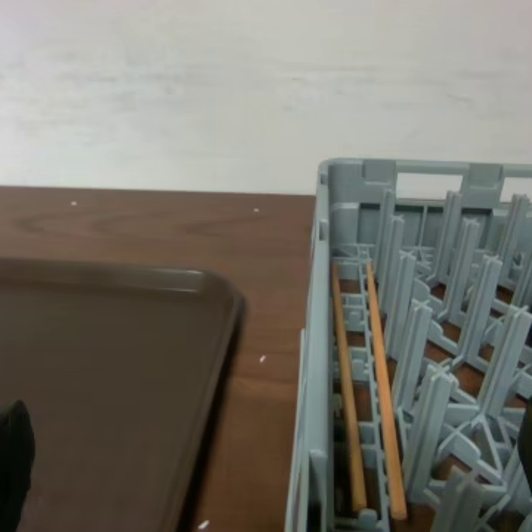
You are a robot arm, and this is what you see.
Q: What's the depth of the dark brown serving tray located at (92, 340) in this frame?
A) 37.1 cm B) 92.7 cm C) 23.4 cm D) 58.6 cm
A: A) 37.1 cm
Q: left or right of the jaws: the dark brown serving tray
A) right B) left
A: B) left
Q: For this image, determine the depth of the grey rack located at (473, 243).
A) 36.6 cm B) 23.7 cm
A: A) 36.6 cm
Q: What lateral correction lines the TCP up with the grey rack?
A) right by 14.9 cm B) left by 14.9 cm
A: A) right by 14.9 cm
Q: What's the fingertip-to-target distance if the target is the chopstick located at (393, 467)?
A) 18.5 cm B) 9.0 cm C) 37.9 cm D) 77.7 cm
A: A) 18.5 cm
